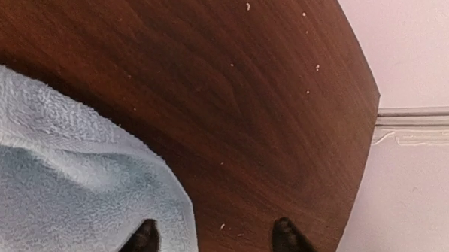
### Work out where to send the fingers, relative to themselves, to reach the towel at pixel (63, 184). No need to be exact.
3 in left / 0 in up / 1 in forward

